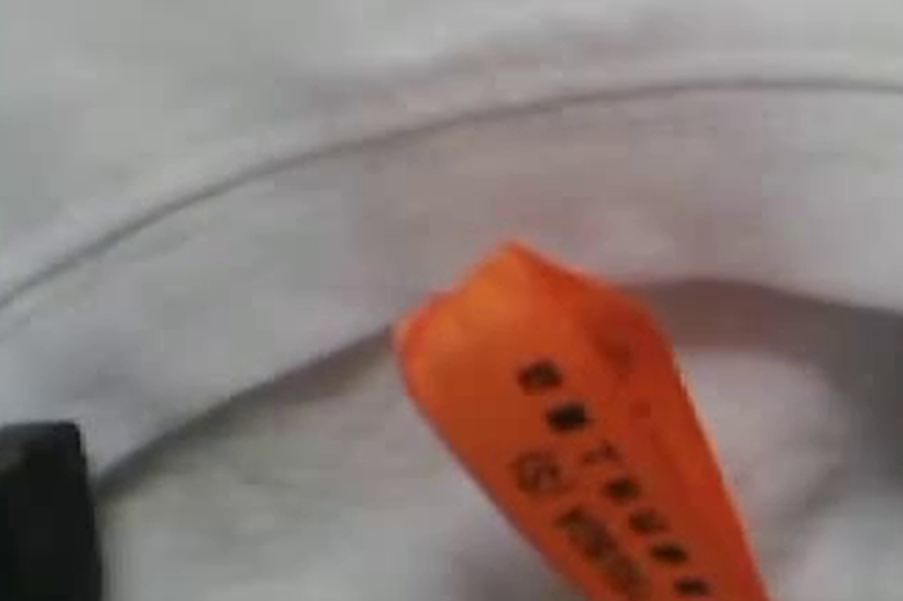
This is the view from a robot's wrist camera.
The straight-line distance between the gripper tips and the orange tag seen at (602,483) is 26 mm.
